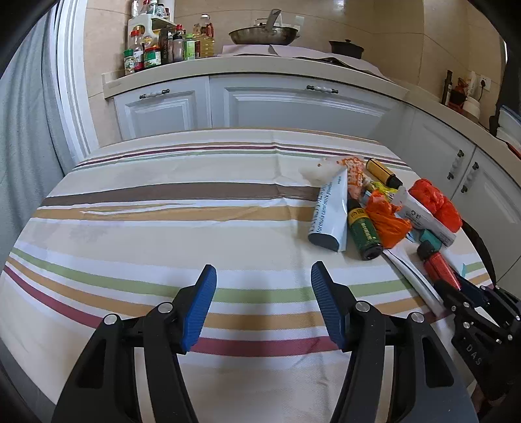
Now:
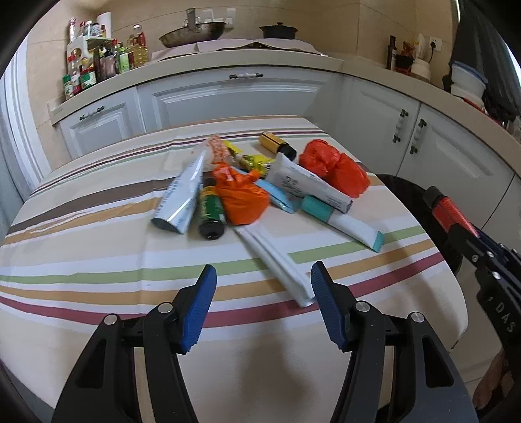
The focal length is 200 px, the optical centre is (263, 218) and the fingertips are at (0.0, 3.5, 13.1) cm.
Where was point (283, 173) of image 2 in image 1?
[409, 206]
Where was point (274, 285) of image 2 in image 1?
[418, 301]
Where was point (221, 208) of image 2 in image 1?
[376, 232]
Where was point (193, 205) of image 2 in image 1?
[346, 224]
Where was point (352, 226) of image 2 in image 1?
[452, 259]
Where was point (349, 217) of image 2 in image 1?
[449, 251]
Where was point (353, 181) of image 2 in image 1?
[454, 222]
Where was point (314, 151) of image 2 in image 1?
[426, 190]
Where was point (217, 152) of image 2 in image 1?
[351, 173]
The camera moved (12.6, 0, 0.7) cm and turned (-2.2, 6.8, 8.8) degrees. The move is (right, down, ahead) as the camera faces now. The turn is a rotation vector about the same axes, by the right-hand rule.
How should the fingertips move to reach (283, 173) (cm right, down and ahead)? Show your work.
Same point in image 1: (409, 206)
Lens distortion: too large to triangulate
Depth ≈ 20.6 cm
Right of the camera = (x - centre x) · depth / focal length = (283 - 263) · 20.6 / 200 = 2.1 cm
Down from the camera = (y - centre y) · depth / focal length = (173 - 218) · 20.6 / 200 = -4.6 cm
Offset = (right, down, depth) - fingertips = (2.1, -4.6, 20.6) - (0.0, 3.5, 13.1) = (2.1, -8.1, 7.5) cm
Would closing now pinch that exact spot? no
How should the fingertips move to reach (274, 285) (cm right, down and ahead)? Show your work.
Same point in image 1: (418, 301)
Lens distortion: too large to triangulate
Depth ≈ 14.2 cm
Right of the camera ≈ 0.8 cm
Down from the camera ≈ 5.0 cm
Offset = (right, down, depth) - fingertips = (0.8, 5.0, 14.2) - (0.0, 3.5, 13.1) = (0.8, 1.5, 1.1) cm
Would closing now pinch that exact spot? maybe
